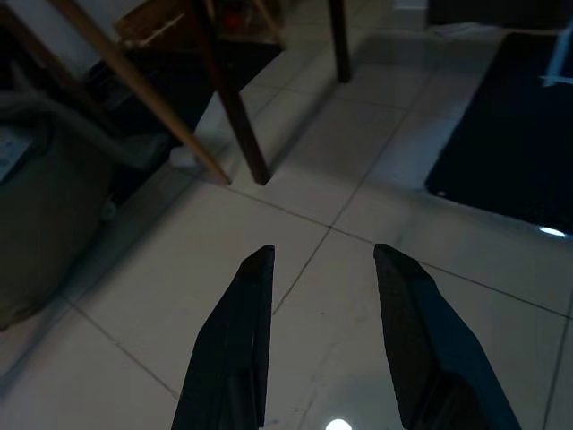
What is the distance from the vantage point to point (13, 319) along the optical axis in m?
1.028

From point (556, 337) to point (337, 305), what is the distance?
0.433 m

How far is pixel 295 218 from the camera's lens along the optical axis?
1.035 metres

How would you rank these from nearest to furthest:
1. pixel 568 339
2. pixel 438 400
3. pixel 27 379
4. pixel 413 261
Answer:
pixel 438 400 → pixel 413 261 → pixel 568 339 → pixel 27 379

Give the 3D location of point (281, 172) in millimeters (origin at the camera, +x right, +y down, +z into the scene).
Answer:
(-13, -118, 1162)

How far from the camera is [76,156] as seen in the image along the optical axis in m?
1.009

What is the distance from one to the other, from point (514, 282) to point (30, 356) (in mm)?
1223

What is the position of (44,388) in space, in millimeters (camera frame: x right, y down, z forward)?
(-601, 446, 905)

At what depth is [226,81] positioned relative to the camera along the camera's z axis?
88.7 centimetres

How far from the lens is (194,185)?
4.023ft

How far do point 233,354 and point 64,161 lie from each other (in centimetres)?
106.3

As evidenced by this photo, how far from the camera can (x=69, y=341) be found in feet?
3.186

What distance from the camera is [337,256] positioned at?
0.929 metres

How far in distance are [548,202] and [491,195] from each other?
0.123 m

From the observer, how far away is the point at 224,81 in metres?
0.886

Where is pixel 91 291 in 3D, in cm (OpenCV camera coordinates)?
(-56.6, 24.0, 105.8)

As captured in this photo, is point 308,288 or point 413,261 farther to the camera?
point 308,288

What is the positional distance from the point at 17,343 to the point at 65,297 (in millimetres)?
161

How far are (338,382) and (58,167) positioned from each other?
33.79 inches

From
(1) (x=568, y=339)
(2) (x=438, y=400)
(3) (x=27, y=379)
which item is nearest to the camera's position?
(2) (x=438, y=400)

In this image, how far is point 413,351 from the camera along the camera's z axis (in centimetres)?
7.5

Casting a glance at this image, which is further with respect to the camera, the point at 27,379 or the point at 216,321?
the point at 27,379

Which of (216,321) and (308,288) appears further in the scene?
(308,288)
